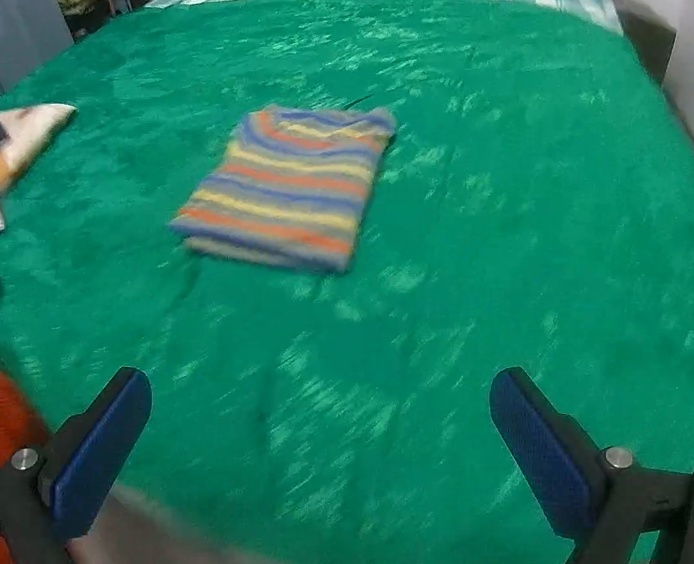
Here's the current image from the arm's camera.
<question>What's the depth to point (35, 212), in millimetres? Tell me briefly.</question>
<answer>The range from the camera to point (35, 212) is 470 millimetres.</answer>
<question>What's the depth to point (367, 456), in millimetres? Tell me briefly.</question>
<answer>The range from the camera to point (367, 456) is 294 millimetres.</answer>
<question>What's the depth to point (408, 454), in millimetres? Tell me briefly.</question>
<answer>The range from the camera to point (408, 454) is 293 millimetres.</answer>
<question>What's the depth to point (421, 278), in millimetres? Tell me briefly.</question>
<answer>The range from the camera to point (421, 278) is 378 millimetres.</answer>
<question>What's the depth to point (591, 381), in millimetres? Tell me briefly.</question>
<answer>The range from the camera to point (591, 381) is 308 millimetres.</answer>
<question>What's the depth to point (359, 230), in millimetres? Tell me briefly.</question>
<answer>The range from the camera to point (359, 230) is 413 millimetres.</answer>
